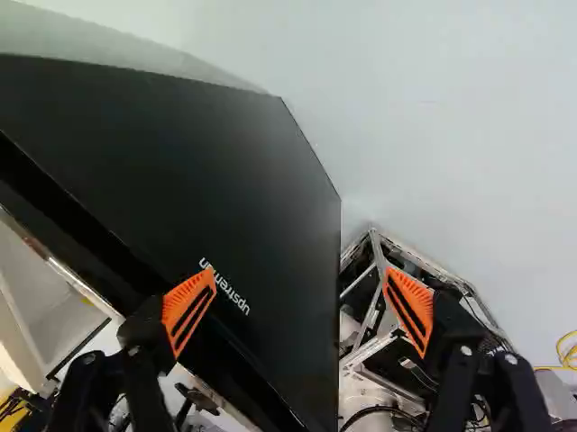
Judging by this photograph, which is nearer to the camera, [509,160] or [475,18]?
[475,18]

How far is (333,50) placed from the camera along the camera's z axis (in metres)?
0.69

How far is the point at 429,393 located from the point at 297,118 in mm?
940

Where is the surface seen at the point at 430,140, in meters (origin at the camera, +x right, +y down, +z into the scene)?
(0.469, -0.300, 0.756)

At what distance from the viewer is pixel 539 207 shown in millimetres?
782

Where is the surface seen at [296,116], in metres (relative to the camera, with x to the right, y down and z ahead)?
(-0.005, -0.406, 0.798)

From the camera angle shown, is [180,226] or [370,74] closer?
[180,226]

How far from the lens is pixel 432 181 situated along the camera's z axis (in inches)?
32.08

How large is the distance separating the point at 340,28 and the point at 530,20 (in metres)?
0.55

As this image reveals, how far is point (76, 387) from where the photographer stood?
86 mm

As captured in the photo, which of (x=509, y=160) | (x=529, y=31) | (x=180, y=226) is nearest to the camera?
(x=180, y=226)

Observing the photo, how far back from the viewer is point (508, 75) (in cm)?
63.9

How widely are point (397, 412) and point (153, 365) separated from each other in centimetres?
68.2

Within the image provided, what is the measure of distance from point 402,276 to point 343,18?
0.84 m

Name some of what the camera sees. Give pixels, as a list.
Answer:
- black fridge door (198, 171)

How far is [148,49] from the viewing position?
0.78 m

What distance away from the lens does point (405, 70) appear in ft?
2.24

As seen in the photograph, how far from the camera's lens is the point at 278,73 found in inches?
29.49
